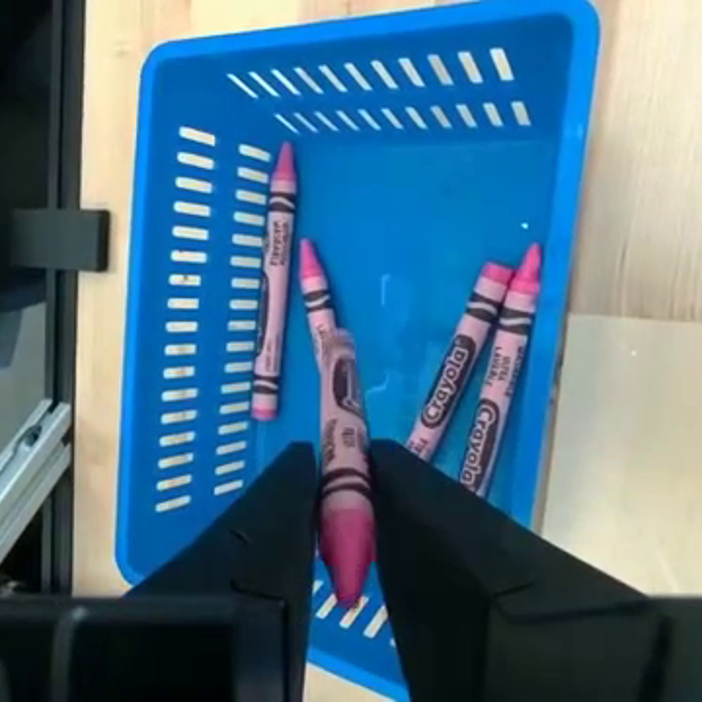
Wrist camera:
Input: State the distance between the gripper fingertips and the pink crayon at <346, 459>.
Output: 0.011 m
